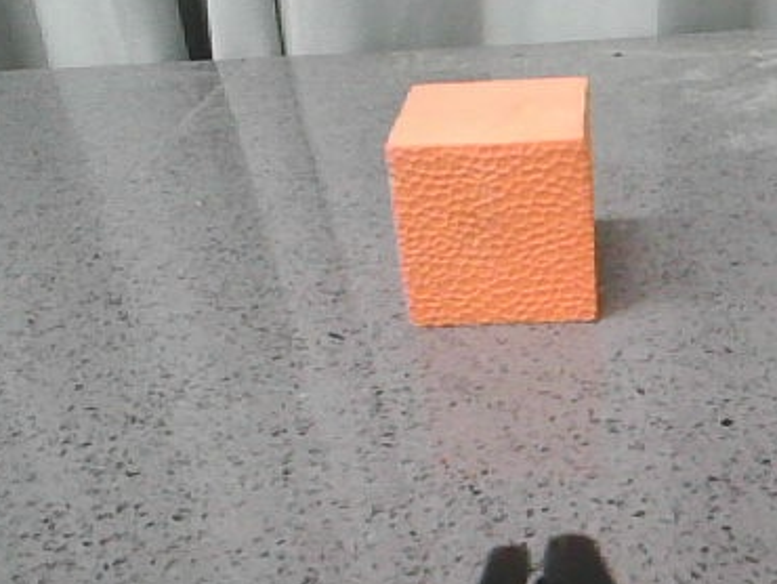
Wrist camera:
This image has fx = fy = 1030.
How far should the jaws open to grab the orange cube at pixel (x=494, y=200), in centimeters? 5.9 cm
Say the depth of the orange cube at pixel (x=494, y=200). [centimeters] 30.1 cm
